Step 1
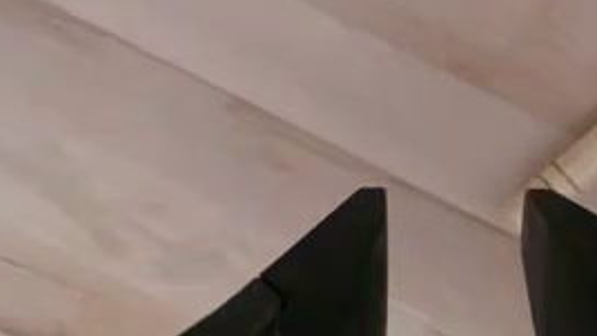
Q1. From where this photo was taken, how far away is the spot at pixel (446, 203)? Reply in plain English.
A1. It's 28.7 centimetres away.

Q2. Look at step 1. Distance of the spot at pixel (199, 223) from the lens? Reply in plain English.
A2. It's roughly 30.9 centimetres from the lens.

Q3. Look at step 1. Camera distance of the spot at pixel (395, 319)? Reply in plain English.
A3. About 30.1 centimetres.

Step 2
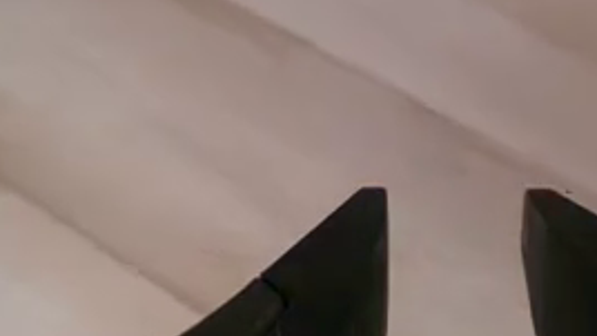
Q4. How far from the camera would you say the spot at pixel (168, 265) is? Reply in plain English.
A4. It's 35.6 centimetres away.

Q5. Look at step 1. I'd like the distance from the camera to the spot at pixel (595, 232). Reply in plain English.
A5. It's 8.4 centimetres away.

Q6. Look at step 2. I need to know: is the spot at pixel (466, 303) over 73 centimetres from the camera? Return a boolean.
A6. False

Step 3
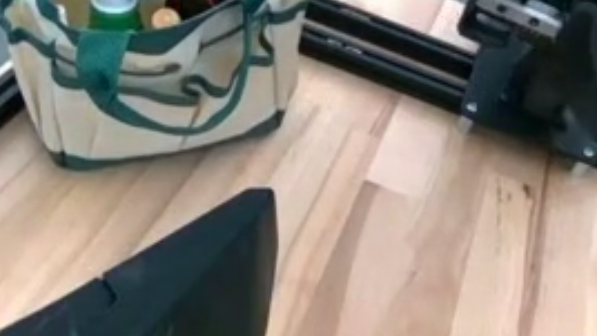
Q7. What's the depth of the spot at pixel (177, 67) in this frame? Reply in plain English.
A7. 45.2 centimetres from the camera.

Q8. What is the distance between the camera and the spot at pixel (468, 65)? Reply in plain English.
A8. 66.1 centimetres from the camera.

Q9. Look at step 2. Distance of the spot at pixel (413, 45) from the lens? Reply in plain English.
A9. It's 29.0 centimetres away.

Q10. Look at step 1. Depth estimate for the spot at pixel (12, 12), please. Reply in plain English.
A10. Depth: 30.6 centimetres.

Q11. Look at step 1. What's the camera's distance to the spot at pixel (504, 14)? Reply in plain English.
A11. 26.8 centimetres, roughly.

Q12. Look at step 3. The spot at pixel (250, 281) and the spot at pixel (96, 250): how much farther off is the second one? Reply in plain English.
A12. Estimated 38.6 centimetres.

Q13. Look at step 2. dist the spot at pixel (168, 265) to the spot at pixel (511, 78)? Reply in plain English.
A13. Roughly 18.3 centimetres.

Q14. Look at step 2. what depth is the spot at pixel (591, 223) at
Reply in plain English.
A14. Roughly 8.8 centimetres.

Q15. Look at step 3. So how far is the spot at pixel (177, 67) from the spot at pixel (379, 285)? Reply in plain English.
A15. Close to 19.8 centimetres.

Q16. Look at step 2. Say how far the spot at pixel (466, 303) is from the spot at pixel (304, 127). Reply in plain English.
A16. roughly 10.2 centimetres

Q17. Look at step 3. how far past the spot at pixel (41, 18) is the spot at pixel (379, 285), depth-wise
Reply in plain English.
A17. 7.2 centimetres more distance.

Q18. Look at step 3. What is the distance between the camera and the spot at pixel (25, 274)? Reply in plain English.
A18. 46.2 centimetres from the camera.

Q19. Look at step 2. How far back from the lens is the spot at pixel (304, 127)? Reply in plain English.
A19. Looks like 31.6 centimetres.

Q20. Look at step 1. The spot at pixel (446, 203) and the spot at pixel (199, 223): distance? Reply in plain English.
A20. About 10.2 centimetres, straight-line.

